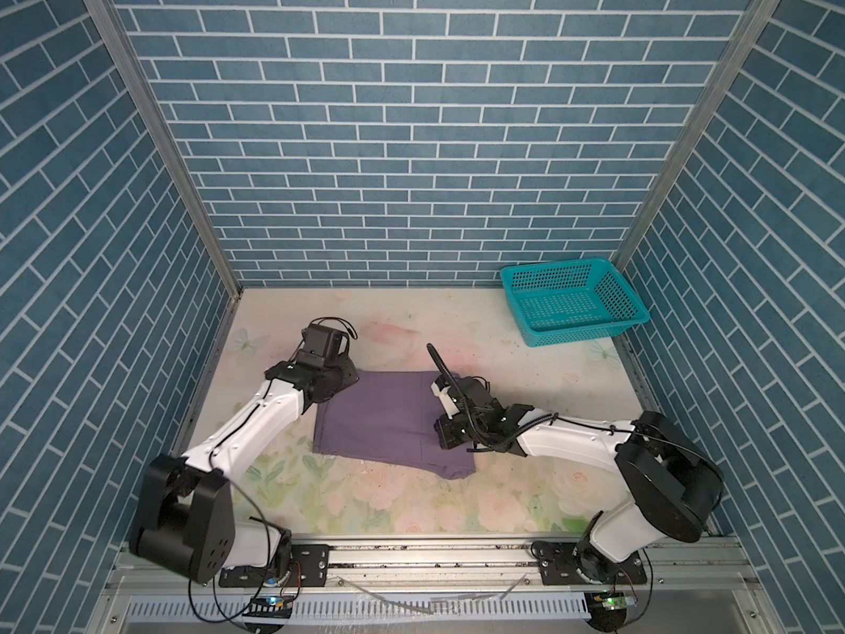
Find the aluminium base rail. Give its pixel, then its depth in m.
(494, 568), 0.765 m
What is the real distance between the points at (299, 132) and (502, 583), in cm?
104.1
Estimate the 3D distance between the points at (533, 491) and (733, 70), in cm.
95.5
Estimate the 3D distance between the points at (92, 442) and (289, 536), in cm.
39.2
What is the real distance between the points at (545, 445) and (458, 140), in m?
0.69
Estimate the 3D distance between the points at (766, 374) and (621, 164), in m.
0.56
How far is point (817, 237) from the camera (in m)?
0.63
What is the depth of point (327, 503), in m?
0.83
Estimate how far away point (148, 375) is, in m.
0.84
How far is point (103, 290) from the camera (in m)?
0.72
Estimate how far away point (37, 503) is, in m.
0.59
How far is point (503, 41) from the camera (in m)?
0.75
